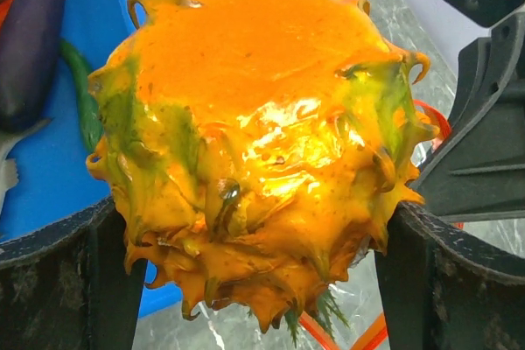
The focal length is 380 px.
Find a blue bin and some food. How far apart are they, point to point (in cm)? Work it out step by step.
Blue bin: pixel (57, 191), depth: about 33.5 cm
Food: pixel (265, 127), depth: about 7.5 cm
Offset across the image: about 20.3 cm
Depth offset = 33.5 - 7.5 = 26.0 cm
Straight-line distance = sqrt(offset across the image^2 + depth offset^2) = sqrt(20.3^2 + 26.0^2) = 33.0 cm
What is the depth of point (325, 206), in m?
0.077
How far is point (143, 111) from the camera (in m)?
0.078
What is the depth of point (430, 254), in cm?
8.8
